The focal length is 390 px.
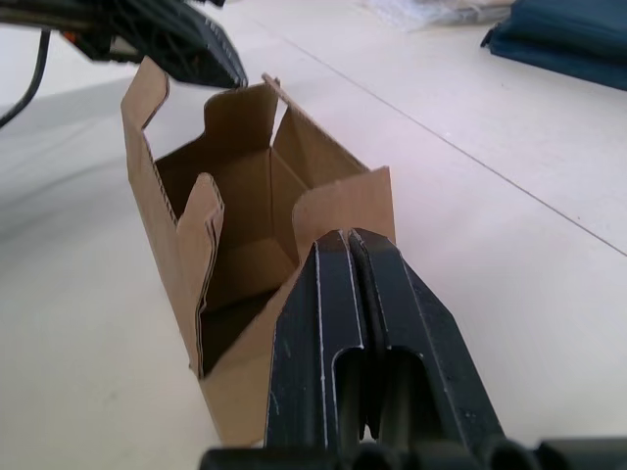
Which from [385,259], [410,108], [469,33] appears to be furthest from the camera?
[469,33]

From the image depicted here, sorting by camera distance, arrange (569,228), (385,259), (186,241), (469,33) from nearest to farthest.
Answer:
(385,259), (186,241), (569,228), (469,33)

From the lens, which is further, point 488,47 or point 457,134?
point 488,47

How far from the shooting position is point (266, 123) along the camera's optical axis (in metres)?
0.177

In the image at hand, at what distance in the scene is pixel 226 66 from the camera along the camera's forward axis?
16.2 centimetres

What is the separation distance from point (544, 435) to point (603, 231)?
148 millimetres

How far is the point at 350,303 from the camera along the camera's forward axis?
6.5cm

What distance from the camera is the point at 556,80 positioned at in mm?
401

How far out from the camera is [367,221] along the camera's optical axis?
0.366 ft

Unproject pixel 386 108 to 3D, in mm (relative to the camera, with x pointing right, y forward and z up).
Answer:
(64, 348, 116)

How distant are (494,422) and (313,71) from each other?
396 millimetres

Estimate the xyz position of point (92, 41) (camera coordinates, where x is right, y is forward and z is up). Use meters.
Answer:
(-0.101, 0.169, 0.087)

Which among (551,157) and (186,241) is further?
(551,157)

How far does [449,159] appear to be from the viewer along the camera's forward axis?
0.966 feet

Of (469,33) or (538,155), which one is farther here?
(469,33)

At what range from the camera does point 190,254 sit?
0.350 feet

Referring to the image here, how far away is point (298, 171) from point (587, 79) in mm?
388

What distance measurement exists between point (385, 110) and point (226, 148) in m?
0.208

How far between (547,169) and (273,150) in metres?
0.216

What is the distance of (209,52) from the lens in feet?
0.508

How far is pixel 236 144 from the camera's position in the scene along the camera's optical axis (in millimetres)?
180

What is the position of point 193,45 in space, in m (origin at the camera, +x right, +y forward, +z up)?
(-0.050, 0.154, 0.077)

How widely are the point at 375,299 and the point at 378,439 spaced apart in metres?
0.025
